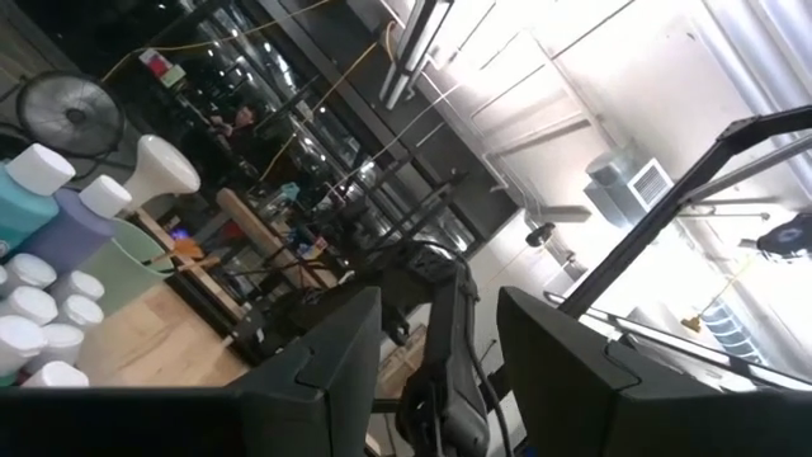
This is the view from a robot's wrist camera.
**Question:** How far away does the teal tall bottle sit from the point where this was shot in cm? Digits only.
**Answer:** 25.8

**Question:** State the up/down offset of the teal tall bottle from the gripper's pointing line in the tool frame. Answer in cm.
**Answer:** up by 0.3

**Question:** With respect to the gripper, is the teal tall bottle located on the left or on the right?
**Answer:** left

